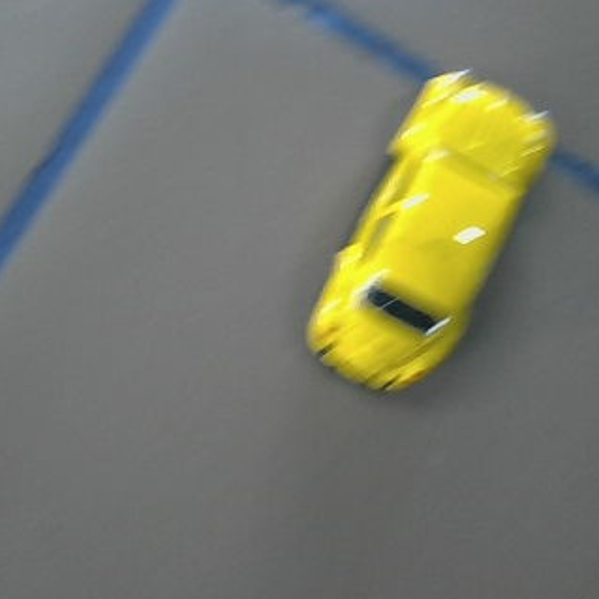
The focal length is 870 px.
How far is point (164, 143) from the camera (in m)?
0.326
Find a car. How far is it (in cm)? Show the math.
Position in the image: (472, 147)
Opposite edges: (358, 381), (500, 87)
Apparent size = sqrt((500 - 358)^2 + (381 - 87)^2) = 326 px
Real size ≈ 12.2 cm
Depth = focal length * real size / apparent size = 870 * 12.2 / 326 = 32.6 cm
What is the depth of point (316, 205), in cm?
32.6
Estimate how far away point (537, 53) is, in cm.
34.2
